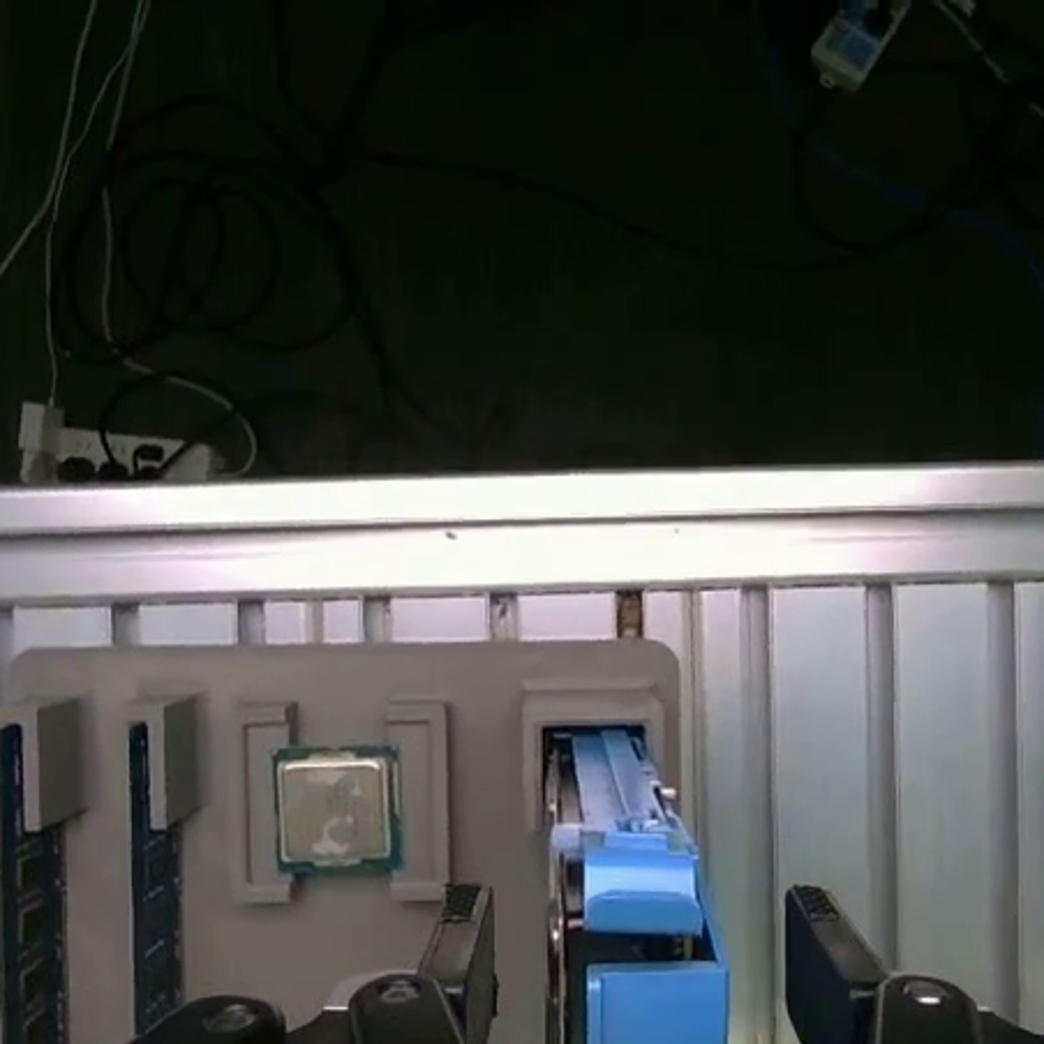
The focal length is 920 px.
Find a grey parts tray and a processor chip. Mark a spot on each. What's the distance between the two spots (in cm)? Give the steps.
Grey parts tray: pixel (446, 717), depth ≈ 27.2 cm
Processor chip: pixel (336, 795), depth ≈ 26.7 cm
Difference in the image plane ≈ 3.9 cm
Depth difference = 27.2 − 26.7 = 0.5 cm
Total distance = √(difference in the image plane² + depth difference²) = √(3.9² + 0.5²) = 3.9 cm
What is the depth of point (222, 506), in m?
0.29
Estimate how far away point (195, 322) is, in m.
1.12
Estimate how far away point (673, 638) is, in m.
0.29
